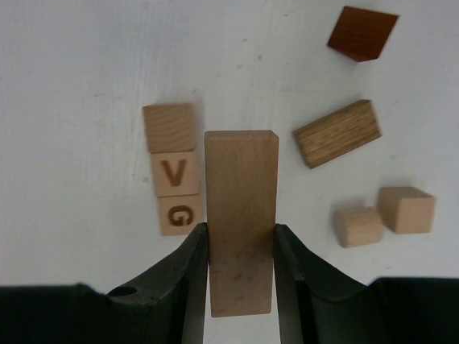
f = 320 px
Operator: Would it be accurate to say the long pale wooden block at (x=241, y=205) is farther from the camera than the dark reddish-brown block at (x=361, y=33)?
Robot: no
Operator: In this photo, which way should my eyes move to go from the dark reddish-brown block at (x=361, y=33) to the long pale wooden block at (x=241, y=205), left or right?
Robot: left
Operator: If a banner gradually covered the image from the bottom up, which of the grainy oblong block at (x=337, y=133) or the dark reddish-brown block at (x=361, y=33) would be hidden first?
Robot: the grainy oblong block
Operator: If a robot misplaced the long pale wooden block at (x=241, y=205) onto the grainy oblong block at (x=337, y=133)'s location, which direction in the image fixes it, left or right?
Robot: left
